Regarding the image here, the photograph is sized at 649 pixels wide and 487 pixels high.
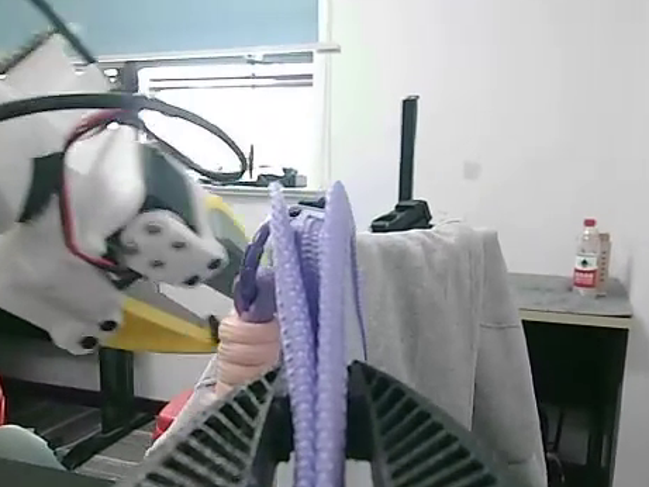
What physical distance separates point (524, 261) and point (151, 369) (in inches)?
51.20

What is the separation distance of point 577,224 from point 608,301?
0.34 metres

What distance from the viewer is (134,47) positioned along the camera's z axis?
237.6 cm

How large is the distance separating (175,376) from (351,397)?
212.6 cm

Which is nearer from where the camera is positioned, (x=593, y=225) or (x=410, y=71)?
(x=593, y=225)

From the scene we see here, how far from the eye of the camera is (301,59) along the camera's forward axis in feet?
6.92

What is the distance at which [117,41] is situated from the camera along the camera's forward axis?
7.861 feet

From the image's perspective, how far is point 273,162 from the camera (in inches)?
86.33

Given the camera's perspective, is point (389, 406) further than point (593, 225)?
No

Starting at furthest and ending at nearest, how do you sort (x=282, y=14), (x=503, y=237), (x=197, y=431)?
1. (x=282, y=14)
2. (x=503, y=237)
3. (x=197, y=431)

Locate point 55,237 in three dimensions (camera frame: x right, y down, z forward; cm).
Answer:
(-9.0, -0.2, 22.0)

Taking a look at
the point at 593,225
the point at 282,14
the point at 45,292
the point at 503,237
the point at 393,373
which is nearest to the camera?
the point at 45,292

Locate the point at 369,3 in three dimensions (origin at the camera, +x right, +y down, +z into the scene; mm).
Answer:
(134, -708, 1900)

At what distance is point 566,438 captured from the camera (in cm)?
148.4

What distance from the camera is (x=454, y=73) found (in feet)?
5.78

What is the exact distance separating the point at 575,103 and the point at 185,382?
1460 mm

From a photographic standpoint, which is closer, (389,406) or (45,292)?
(389,406)

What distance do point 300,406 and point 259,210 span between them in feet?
6.65

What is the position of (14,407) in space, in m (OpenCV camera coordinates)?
(-1.116, 0.594, 2.357)

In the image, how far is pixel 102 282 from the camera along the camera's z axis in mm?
236

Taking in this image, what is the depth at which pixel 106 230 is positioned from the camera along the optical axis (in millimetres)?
217

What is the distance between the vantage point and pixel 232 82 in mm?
2260

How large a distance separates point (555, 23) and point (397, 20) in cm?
45.7
